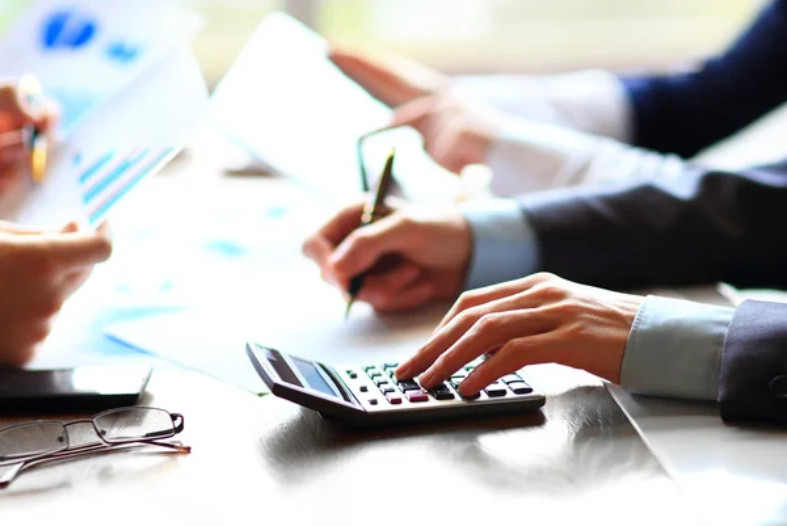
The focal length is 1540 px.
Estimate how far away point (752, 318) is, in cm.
90.6
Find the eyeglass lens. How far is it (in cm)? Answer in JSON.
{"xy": [134, 424], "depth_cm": 87.0}
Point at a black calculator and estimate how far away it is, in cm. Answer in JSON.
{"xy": [386, 390], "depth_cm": 87.9}
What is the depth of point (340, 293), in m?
1.11
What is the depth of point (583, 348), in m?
0.90
